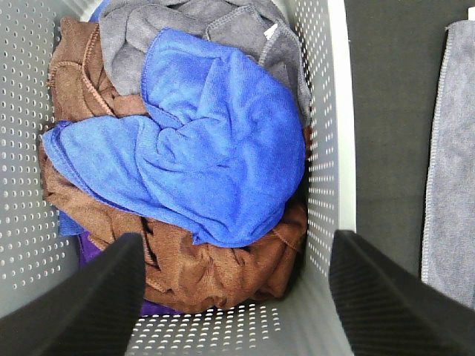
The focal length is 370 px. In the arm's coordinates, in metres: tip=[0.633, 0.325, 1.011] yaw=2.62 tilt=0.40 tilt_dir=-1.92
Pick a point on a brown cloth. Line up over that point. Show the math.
Brown cloth: at (191, 278)
Where the gripper would land: (247, 202)
Error right in the image ≈ -0.048 m
Error up in the image ≈ -0.067 m
Image right, in the arm's axes = (cos(yaw), sin(yaw)) = (cos(2.62), sin(2.62)) = (-0.867, 0.498)
Image up, in the arm's axes = (-sin(yaw), cos(yaw)) = (-0.498, -0.867)
Move = error right * image right + error up * image up = -0.048 * (-0.867, 0.498) + (-0.067) * (-0.498, -0.867) = (0.075, 0.034) m
New position = tip + move = (0.633, 0.325) + (0.075, 0.034) = (0.708, 0.359) m
Distance to move = sqrt(0.075^2 + 0.034^2) = 0.082 m
Lined up already (within 0.02 m)? 0.082 >= 0.02, so no
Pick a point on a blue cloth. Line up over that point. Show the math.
Blue cloth: at (211, 167)
Where the gripper would land: (247, 202)
Error right in the image ≈ -0.034 m
Error up in the image ≈ 0.033 m
Image right, in the arm's axes = (cos(yaw), sin(yaw)) = (cos(2.62), sin(2.62)) = (-0.867, 0.498)
Image up, in the arm's axes = (-sin(yaw), cos(yaw)) = (-0.498, -0.867)
Move = error right * image right + error up * image up = -0.034 * (-0.867, 0.498) + 0.033 * (-0.498, -0.867) = (0.013, -0.046) m
New position = tip + move = (0.633, 0.325) + (0.013, -0.046) = (0.646, 0.279) m
Distance to move = sqrt(0.013^2 + (-0.046)^2) = 0.048 m
Lined up already (within 0.02 m)? 0.048 >= 0.02, so no
